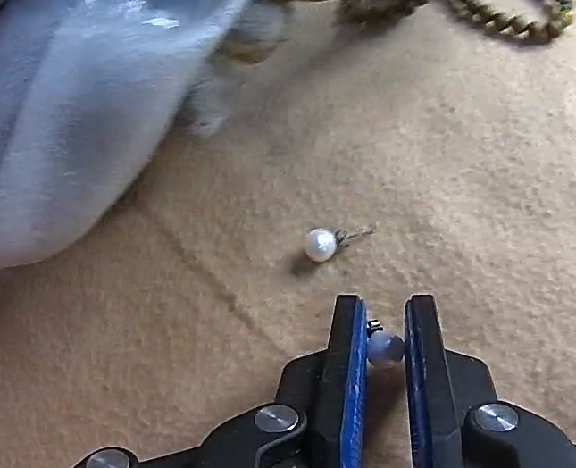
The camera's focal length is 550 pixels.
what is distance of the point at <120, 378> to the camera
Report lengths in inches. 5.5 in
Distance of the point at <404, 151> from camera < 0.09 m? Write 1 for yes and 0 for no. 0
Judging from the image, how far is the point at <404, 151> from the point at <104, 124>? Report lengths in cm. 8.7 cm
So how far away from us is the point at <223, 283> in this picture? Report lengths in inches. 5.8 in
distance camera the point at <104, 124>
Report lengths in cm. 11.1 cm
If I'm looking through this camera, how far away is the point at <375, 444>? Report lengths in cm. 11.9 cm
